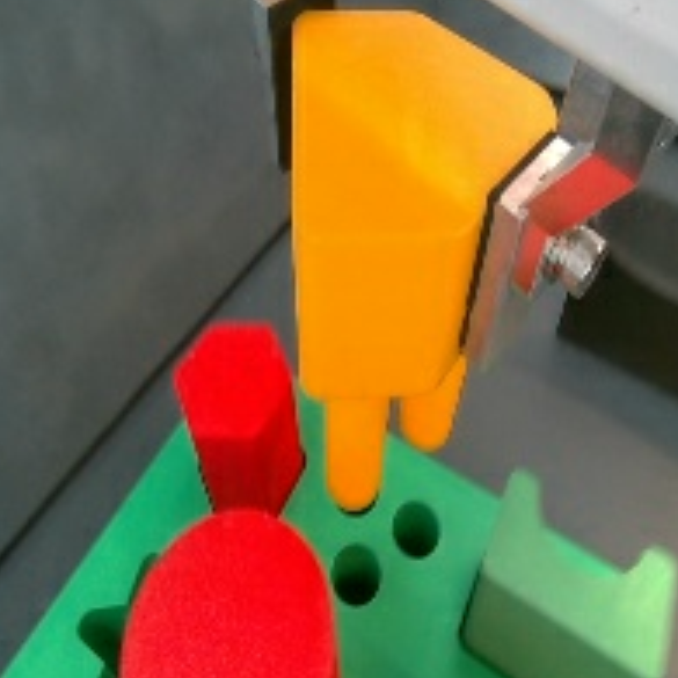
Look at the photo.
Prompt: Which is nearest the camera out of the spot at (279, 401) and the spot at (144, 15)?
Response: spot at (279, 401)

Prompt: closest to cam between the spot at (203, 370) and the spot at (109, 429)?
Response: spot at (203, 370)

Prompt: Along the viewing direction, how far away is the spot at (119, 339) (centimeters)?
Response: 34.8

Prompt: Verify: the spot at (192, 415) has smaller depth from the camera than the spot at (658, 227). Return a boolean.
Response: True

